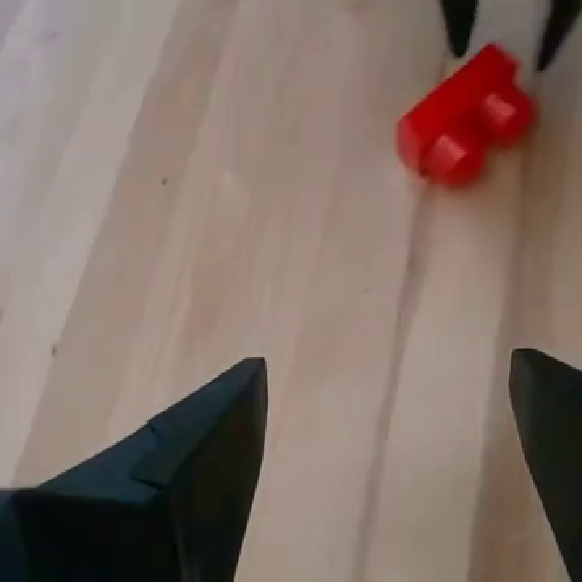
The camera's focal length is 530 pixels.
Q: In the real world, how wide is the red block at [476, 113]? (in centimeters)
A: It's about 4.0 centimeters across.
